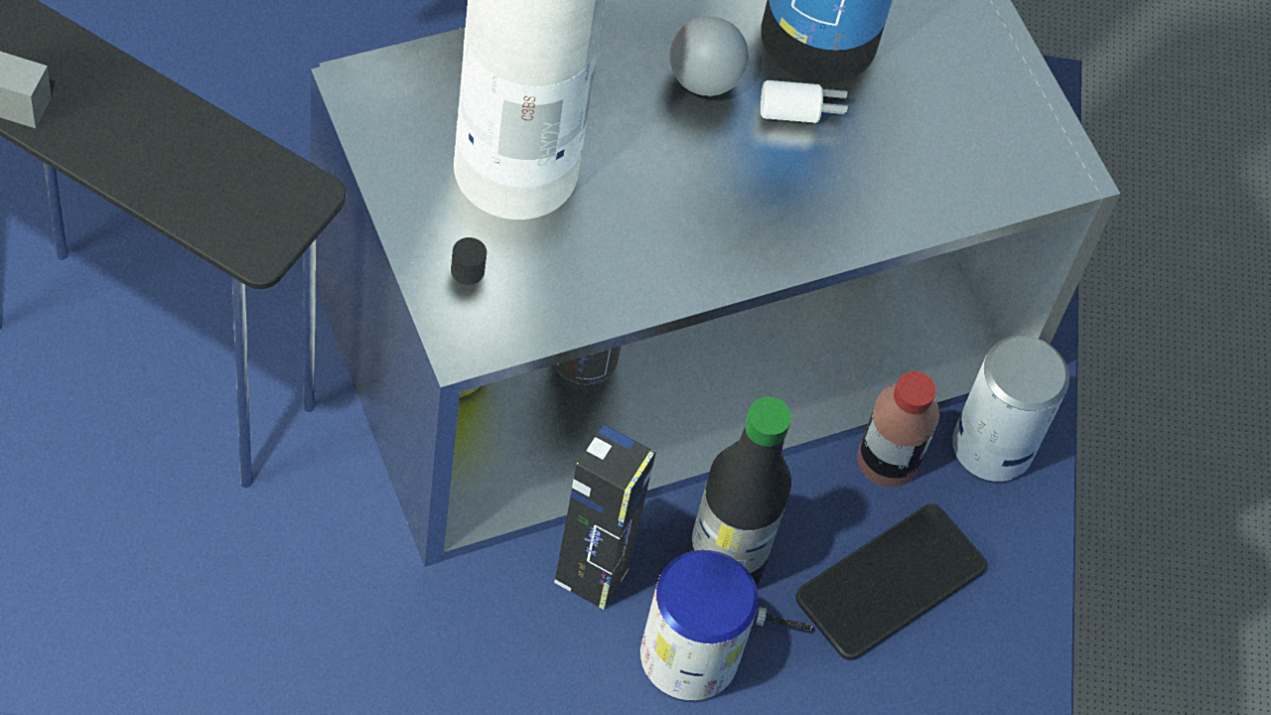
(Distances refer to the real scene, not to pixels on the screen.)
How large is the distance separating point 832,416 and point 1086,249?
25.0cm

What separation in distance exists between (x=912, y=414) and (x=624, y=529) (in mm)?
255

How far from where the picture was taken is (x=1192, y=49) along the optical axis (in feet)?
10.564

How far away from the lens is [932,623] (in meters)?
2.024

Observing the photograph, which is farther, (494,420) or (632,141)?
(494,420)

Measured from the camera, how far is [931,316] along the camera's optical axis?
2150 mm

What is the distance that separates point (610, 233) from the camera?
72.78 inches

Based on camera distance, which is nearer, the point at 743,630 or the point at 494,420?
the point at 743,630

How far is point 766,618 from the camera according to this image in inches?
78.76

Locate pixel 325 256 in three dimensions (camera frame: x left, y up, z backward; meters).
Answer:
(0.239, 0.078, -2.041)

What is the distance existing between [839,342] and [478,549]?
0.344 meters

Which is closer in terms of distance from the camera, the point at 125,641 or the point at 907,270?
the point at 125,641

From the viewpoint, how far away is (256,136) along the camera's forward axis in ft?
5.918

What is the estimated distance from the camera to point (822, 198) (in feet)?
6.181

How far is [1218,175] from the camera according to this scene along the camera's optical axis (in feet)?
10.255

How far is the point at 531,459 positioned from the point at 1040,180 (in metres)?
0.445

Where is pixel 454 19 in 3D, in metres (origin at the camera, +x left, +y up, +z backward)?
(0.155, 0.290, -2.270)

